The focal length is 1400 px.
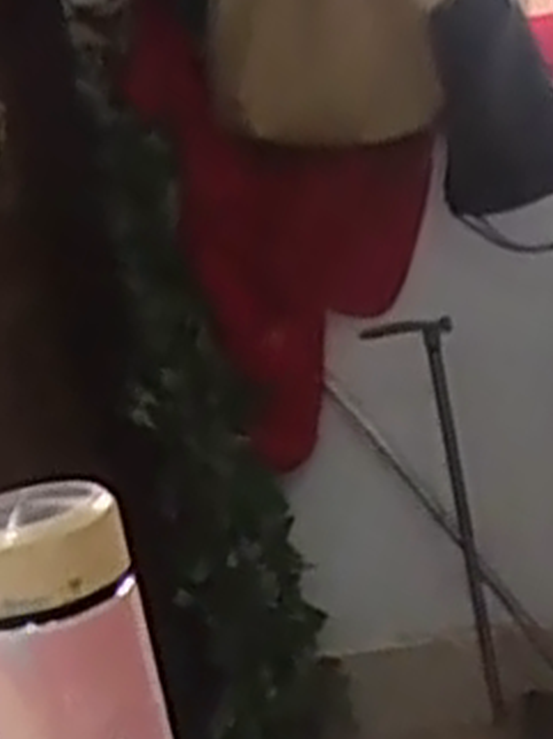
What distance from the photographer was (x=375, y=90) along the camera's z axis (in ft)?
5.85

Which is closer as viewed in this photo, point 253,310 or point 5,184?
point 5,184

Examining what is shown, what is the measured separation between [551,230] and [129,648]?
1456mm

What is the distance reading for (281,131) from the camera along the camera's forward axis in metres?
1.83

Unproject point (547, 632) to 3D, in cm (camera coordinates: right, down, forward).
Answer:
(38.8, 37.7, 198.2)

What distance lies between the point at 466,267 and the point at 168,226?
40.9 cm

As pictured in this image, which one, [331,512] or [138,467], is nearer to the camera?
[138,467]

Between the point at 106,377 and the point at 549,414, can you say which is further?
the point at 549,414

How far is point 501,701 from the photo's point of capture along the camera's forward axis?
200.4 cm

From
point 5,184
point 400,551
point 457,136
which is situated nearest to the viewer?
point 5,184

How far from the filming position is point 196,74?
5.919ft

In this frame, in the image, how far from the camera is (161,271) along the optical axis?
189.5 centimetres

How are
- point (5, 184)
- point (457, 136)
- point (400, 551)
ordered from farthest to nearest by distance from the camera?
point (400, 551) → point (457, 136) → point (5, 184)

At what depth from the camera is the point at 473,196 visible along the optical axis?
72.41 inches

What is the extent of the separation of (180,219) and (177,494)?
384 millimetres

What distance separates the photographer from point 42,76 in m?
1.71

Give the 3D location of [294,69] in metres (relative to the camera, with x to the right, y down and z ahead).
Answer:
(0.024, -0.373, 1.777)

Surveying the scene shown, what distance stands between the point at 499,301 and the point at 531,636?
0.48 m

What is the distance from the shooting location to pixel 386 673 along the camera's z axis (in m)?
2.04

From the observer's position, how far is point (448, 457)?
198.3 centimetres

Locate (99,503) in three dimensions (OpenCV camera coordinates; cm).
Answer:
(-6.1, 4.7, 48.8)

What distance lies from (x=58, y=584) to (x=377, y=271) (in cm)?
150.0

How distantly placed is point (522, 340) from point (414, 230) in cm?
25.3
